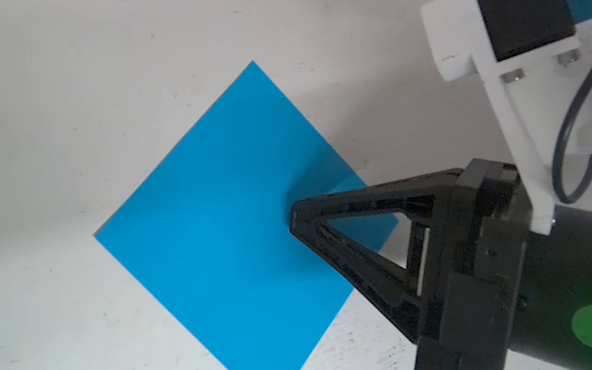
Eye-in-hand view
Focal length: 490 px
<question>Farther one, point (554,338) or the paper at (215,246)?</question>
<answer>The paper at (215,246)</answer>
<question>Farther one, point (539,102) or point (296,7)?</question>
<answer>Point (296,7)</answer>
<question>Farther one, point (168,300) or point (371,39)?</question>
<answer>Point (371,39)</answer>
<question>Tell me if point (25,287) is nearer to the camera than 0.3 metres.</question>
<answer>Yes</answer>
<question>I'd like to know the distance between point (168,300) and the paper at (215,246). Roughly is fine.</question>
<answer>0.03 metres</answer>
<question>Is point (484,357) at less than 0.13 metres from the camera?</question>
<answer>No</answer>
